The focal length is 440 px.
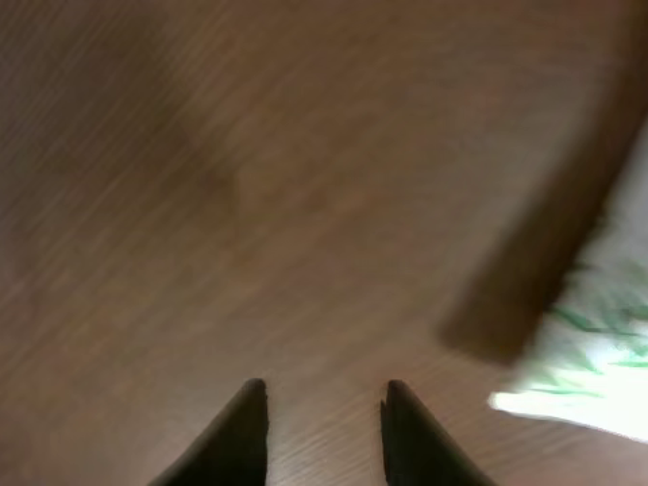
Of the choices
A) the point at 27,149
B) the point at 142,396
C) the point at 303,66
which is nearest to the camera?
the point at 303,66

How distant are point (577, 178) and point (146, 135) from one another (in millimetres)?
152

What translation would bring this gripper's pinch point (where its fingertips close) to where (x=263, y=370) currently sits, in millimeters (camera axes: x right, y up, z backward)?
(-24, -18, -87)

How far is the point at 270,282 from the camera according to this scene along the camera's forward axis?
6.72 inches

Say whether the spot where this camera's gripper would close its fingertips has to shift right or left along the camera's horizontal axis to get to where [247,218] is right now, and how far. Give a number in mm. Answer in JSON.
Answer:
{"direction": "left", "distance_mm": 28}

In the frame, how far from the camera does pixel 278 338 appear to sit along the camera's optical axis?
0.177 meters

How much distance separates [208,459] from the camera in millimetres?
61

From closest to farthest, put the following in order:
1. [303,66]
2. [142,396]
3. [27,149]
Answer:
[303,66] < [27,149] < [142,396]

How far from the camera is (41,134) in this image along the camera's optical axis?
6.57 inches

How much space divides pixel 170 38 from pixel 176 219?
0.212ft

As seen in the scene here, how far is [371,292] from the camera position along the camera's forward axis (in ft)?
0.545

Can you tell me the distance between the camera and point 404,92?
0.145m

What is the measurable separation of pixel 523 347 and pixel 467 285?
3.3 centimetres

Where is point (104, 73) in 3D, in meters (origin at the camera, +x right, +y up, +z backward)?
(-0.079, 0.061, -0.157)

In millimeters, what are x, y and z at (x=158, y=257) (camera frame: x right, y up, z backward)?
(-66, -6, -174)

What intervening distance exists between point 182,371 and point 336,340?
69mm

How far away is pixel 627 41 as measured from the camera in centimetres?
13.3

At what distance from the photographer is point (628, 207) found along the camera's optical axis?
0.146 m

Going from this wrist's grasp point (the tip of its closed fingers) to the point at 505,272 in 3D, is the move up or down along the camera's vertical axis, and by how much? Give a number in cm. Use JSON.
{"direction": "up", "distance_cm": 2.4}

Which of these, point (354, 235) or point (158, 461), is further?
point (158, 461)

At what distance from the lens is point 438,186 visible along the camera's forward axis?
0.500 ft

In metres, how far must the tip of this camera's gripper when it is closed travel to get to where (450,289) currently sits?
0.083

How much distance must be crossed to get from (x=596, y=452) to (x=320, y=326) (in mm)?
119

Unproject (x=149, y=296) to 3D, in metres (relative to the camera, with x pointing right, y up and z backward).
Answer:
(-0.072, -0.022, -0.180)

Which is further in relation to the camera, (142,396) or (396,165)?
(142,396)

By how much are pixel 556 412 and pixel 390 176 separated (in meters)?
0.112

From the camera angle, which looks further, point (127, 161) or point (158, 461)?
point (158, 461)
